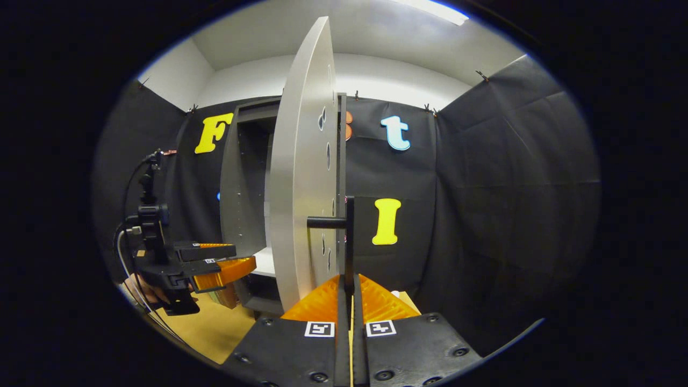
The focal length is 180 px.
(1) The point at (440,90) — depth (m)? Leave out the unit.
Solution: 1.003
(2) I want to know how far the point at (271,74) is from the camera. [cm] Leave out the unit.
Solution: 85.2
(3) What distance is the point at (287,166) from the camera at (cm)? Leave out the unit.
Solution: 10.1
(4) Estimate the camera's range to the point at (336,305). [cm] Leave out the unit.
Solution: 8.5
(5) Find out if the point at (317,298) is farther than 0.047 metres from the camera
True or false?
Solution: True.
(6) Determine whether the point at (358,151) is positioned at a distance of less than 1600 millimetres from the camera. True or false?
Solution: True.
